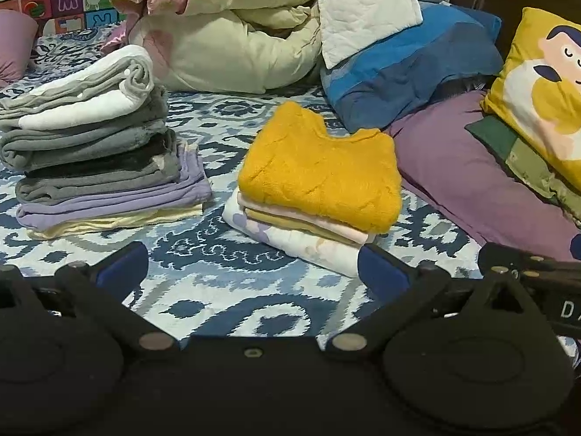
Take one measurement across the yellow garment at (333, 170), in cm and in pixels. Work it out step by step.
Real span ≈ 18.5 cm
Opposite edges: (251, 144), (399, 192)
Apparent span = √((399 - 251)² + (192 - 144)²) = 156 px
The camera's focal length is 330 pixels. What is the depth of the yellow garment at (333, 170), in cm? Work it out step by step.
Depth = focal length · real span / apparent span = 330 · 18.5 / 156 = 39.1 cm
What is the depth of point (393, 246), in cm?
44.0
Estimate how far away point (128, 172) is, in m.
0.43
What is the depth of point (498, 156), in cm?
50.1
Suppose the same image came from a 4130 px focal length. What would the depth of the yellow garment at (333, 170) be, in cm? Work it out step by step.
Depth = focal length · real span / apparent span = 4130 · 18.5 / 156 = 489.8 cm
